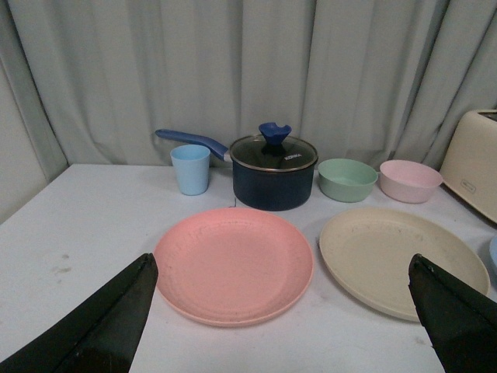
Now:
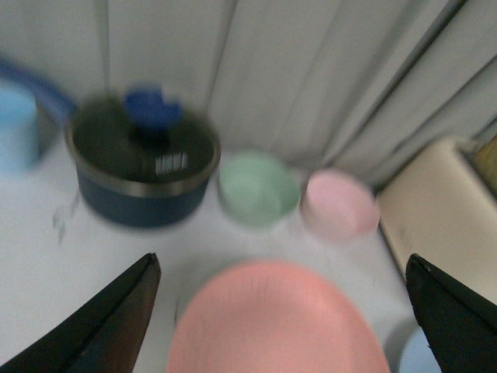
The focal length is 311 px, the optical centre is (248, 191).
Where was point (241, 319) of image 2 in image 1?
[361, 241]
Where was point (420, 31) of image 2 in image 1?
[418, 49]
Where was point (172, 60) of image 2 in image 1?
[275, 109]
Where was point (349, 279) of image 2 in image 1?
[433, 220]
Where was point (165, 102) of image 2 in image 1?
[279, 126]
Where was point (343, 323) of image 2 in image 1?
[436, 235]
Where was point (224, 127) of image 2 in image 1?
[311, 145]
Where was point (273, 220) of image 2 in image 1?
[363, 188]
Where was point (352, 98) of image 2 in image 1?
[391, 102]
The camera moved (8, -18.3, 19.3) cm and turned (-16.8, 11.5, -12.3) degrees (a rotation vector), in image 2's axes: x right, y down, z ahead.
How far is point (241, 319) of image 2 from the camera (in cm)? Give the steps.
Match in image 1: (361, 241)
Lens distortion: small
Corrected for the turn = (361, 241) rotated by (16.8, -11.5, 12.3) degrees = (291, 164)
Shift in y = 164 - 319 = -155 px
Pixels from centre = 164 - 191 = -27 px
Depth = (focal length · move down - pixels from centre · move ahead) / shift = (311 · (-18.3) - (-27) · 19.3) / (-155) = (-5691.3 - (-521.1)) / (-155) = -5170.2 / (-155) = 33.4 cm
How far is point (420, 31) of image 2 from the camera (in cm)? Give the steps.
Match in image 1: (418, 49)
Lens distortion: small
Corrected for the turn = (418, 49) rotated by (16.8, -11.5, 12.3) degrees = (403, -19)
Shift in y = -19 - 31 = -50 px
Pixels from centre = -19 - 191 = -210 px
Depth = (focal length · move down - pixels from centre · move ahead) / shift = (311 · (-18.3) - (-210) · 19.3) / (-50) = (-5691.3 - (-4053)) / (-50) = -1638.3 / (-50) = 32.8 cm
